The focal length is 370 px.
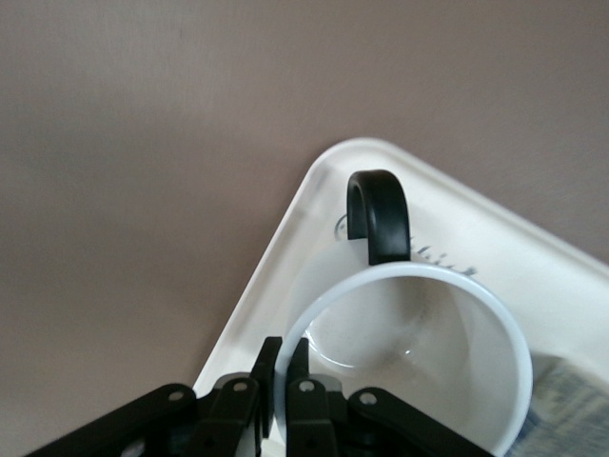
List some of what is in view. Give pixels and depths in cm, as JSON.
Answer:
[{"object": "handle", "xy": [379, 214], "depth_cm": 13.0}]

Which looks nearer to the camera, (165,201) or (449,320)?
(449,320)

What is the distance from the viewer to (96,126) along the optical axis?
222 millimetres

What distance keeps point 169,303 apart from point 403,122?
0.182 m

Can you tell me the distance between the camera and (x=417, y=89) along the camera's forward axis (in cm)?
20.8

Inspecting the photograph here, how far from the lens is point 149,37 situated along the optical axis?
0.212 metres

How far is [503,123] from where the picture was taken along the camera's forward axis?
0.208m

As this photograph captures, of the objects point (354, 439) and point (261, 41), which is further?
point (261, 41)

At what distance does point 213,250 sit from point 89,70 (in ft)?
0.424

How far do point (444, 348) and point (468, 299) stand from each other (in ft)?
0.130

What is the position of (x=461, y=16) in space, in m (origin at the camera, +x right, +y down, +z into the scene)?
(0.084, -0.118, 0.201)

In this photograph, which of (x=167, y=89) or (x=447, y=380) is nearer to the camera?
(x=447, y=380)

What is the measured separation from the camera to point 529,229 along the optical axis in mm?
213

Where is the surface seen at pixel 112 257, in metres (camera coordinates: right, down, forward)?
(-0.124, 0.016, 0.234)

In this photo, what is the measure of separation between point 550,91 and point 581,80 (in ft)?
0.056

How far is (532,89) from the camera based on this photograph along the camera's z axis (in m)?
0.204

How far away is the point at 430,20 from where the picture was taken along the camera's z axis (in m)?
0.202

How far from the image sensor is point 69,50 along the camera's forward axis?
21.6 cm
